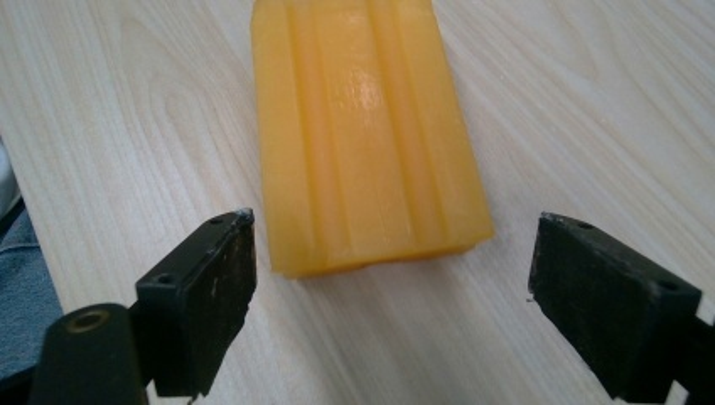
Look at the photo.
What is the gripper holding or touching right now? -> Nothing
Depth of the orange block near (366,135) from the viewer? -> 12.7 centimetres from the camera.
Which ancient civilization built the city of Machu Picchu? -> The Inca built Machu Picchu.
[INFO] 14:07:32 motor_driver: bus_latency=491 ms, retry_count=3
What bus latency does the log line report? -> 491 ms
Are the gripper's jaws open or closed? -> The gripper is open, with its two jaws spread apart.
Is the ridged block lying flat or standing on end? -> The block is lying flat on the table.
